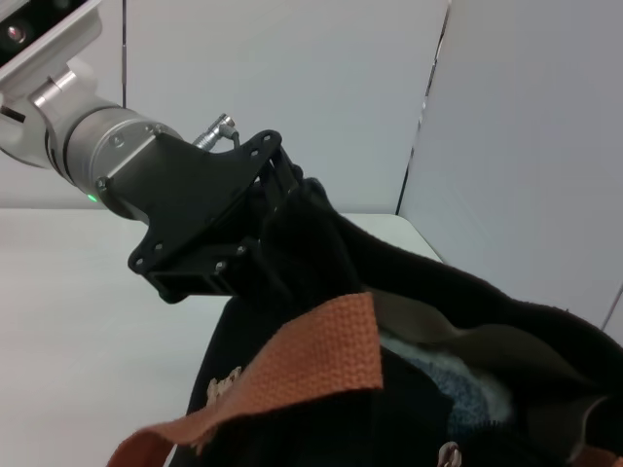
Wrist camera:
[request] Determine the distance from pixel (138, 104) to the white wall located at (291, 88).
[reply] roughly 19.3 centimetres
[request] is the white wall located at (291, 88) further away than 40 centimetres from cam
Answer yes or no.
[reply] yes
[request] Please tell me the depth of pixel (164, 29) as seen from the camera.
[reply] roughly 69.2 centimetres
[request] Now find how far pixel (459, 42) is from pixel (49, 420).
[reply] roughly 62.7 centimetres
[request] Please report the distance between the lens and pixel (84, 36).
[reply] roughly 32.2 centimetres
